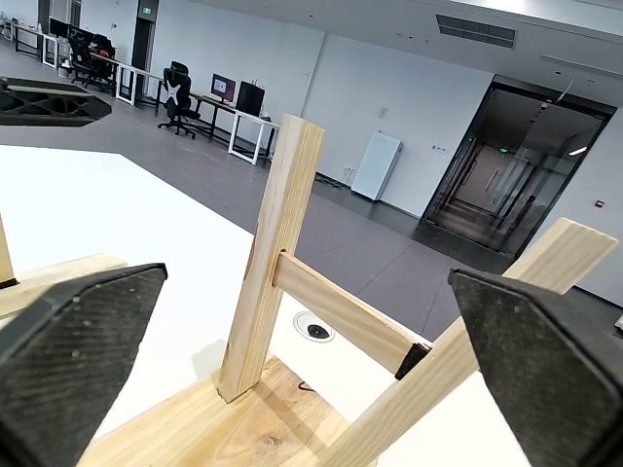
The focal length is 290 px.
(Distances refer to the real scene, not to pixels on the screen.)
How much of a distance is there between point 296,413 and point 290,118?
0.217 m

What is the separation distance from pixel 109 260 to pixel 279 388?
0.860 feet

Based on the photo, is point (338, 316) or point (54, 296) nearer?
point (54, 296)

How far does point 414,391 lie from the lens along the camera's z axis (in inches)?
6.07

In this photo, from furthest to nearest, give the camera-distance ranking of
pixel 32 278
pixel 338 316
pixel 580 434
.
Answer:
pixel 32 278
pixel 338 316
pixel 580 434

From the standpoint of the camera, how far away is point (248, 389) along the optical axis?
23.6 cm

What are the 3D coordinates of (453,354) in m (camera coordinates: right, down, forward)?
(0.069, 0.050, 0.142)

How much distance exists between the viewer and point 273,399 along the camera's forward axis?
23.7 cm

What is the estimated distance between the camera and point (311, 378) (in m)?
0.301

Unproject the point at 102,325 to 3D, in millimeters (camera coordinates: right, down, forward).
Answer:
(-47, 17, 67)

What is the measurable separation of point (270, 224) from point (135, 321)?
0.411 feet

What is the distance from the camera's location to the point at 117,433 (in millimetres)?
179

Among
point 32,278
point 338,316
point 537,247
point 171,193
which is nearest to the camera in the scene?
point 537,247

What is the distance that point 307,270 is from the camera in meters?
0.200

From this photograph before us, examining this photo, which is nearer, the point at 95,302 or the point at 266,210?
the point at 95,302

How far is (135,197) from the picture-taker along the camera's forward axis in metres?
0.552

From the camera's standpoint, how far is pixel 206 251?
459mm

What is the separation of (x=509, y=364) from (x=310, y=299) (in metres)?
0.138

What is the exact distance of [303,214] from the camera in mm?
219

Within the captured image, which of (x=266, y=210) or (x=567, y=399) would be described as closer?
(x=567, y=399)

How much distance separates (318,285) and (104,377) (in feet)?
0.451

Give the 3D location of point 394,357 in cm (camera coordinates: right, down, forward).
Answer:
(4.9, 6.1, 17.0)

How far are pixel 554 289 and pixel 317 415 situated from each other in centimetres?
19.0
